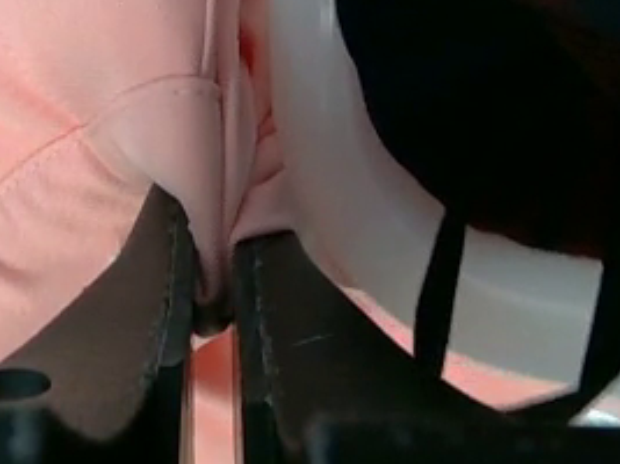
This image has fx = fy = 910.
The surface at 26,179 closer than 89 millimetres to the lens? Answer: no
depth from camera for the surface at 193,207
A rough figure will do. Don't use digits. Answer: one hundred forty-two millimetres
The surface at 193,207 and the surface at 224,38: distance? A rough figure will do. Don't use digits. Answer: thirty-four millimetres
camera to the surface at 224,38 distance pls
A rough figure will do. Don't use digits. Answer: one hundred fifty-seven millimetres
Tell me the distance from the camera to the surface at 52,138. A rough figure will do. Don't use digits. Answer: one hundred eighty-two millimetres
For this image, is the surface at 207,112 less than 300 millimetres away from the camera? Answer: yes
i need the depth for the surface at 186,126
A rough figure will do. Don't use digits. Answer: one hundred fifty millimetres
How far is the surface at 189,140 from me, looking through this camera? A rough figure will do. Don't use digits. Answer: one hundred forty-nine millimetres
